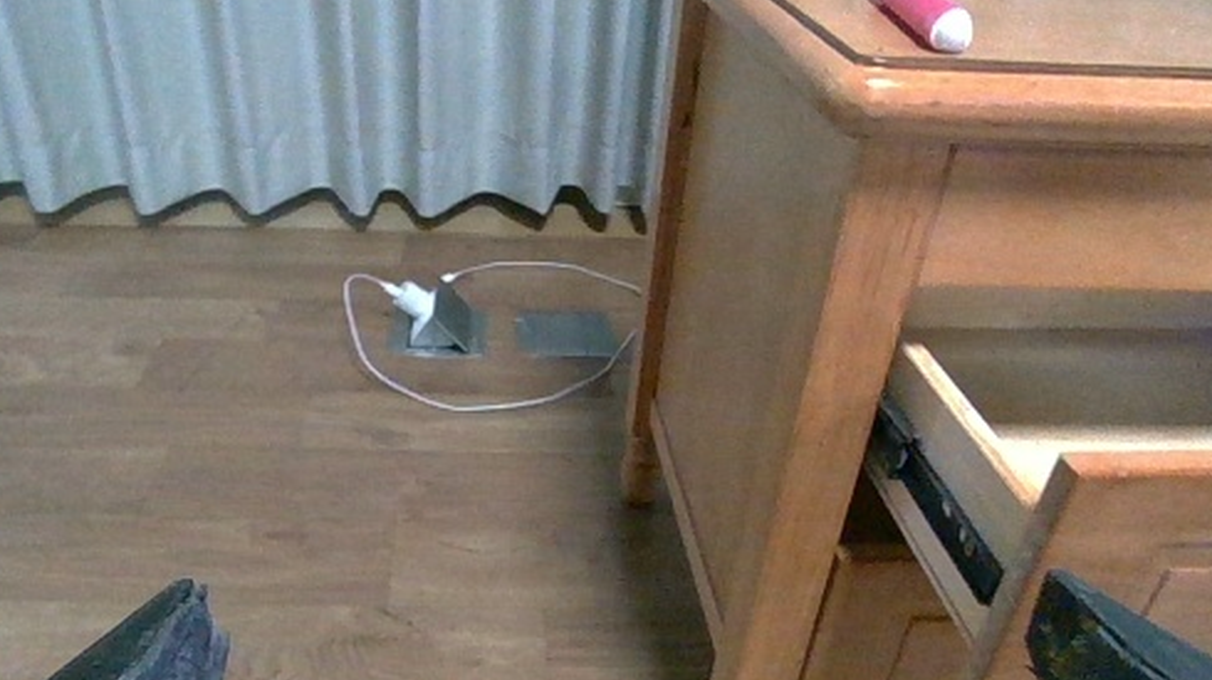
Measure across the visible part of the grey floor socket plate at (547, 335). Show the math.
Actual size ≈ 12.2 cm
Edge pixels: (518, 335), (614, 335)
Size in the image = 614 - 518 = 96 px
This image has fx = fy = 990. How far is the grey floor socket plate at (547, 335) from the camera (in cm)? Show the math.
Distance = focal length * actual size / size in the image = 990 * 12.2 / 96 = 125.8 cm
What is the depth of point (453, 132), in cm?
145.4
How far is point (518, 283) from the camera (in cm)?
136.6
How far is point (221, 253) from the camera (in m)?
1.41
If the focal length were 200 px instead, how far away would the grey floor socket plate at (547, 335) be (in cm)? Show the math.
Distance = focal length * actual size / size in the image = 200 * 12.2 / 96 = 25.4 cm
